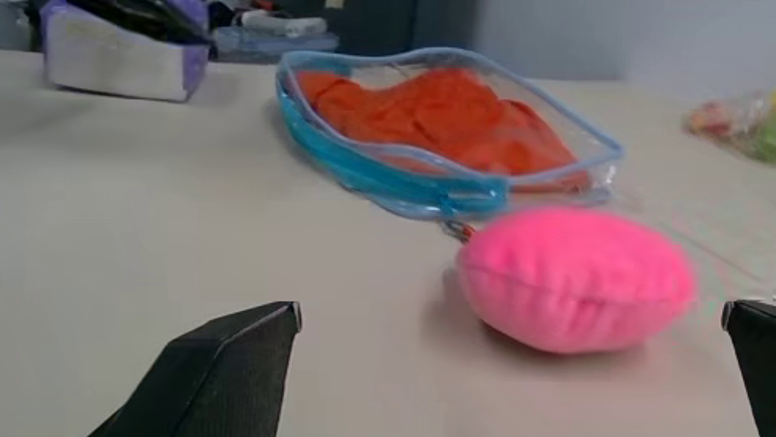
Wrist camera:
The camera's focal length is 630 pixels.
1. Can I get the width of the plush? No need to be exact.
6 cm
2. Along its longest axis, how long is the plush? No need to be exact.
9 cm
